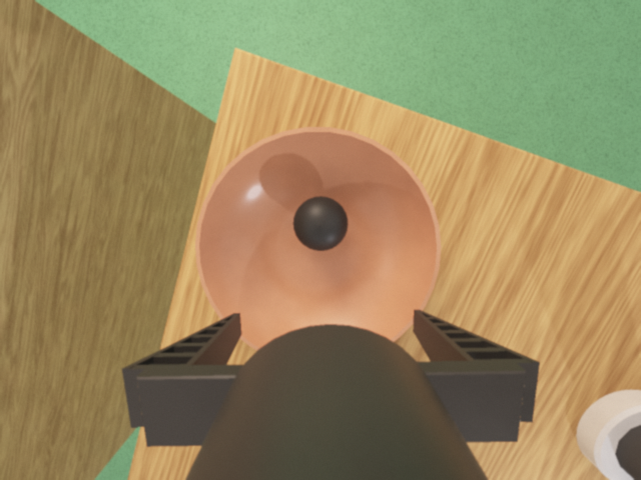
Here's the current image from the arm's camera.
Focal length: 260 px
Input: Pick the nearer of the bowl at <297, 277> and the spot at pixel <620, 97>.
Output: The bowl at <297, 277>
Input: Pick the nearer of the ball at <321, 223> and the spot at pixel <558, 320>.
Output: The ball at <321, 223>
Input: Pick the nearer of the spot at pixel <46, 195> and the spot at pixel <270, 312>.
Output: The spot at pixel <270, 312>
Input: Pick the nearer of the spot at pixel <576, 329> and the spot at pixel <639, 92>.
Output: The spot at pixel <576, 329>
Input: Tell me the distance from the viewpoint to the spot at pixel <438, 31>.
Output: 81.2 centimeters
